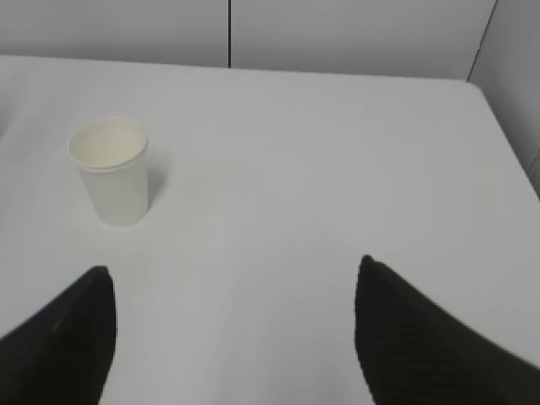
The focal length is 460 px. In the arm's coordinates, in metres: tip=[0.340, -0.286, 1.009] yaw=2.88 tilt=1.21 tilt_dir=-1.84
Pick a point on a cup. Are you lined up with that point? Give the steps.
Cup: pixel (107, 151)
Spot straight below the gripper: below the picture
Error right in the picture ≈ -0.118 m
Error up in the picture ≈ 0.293 m
Picture right, in the arm's axes = (cos(yaw), sin(yaw)) = (cos(2.88), sin(2.88)) = (-0.966, 0.259)
Picture up, in the arm's axes = (-sin(yaw), cos(yaw)) = (-0.259, -0.966)
Move = error right * picture right + error up * picture up = -0.118 * (-0.966, 0.259) + 0.293 * (-0.259, -0.966) = (0.038, -0.314) m
Goal = tip + move = (0.340, -0.286) + (0.038, -0.314) = (0.378, -0.600) m
Distance to move = sqrt(0.038^2 + (-0.314)^2) = 0.316 m
Lined up (within 0.02 m)? 0.316 >= 0.02, so no
